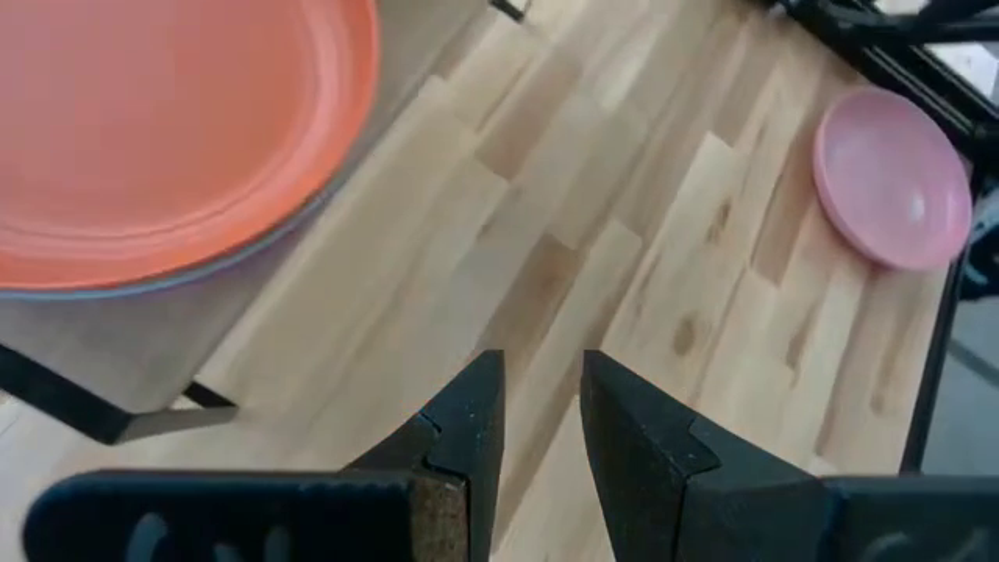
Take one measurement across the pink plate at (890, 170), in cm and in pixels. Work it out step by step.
Physical size ≈ 20.0 cm
Edge pixels: (825, 116), (959, 250)
Size in pixels = √((959 - 825)² + (250 - 116)²) = 190 px
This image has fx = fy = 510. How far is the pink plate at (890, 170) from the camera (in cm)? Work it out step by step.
Depth = focal length × physical size / size in pixels = 510 × 20.0 / 190 = 53.7 cm
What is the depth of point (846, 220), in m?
0.491
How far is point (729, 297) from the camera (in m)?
0.459
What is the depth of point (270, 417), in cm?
33.3
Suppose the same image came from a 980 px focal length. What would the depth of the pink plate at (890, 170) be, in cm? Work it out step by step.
Depth = focal length × physical size / size in pixels = 980 × 20.0 / 190 = 103.2 cm
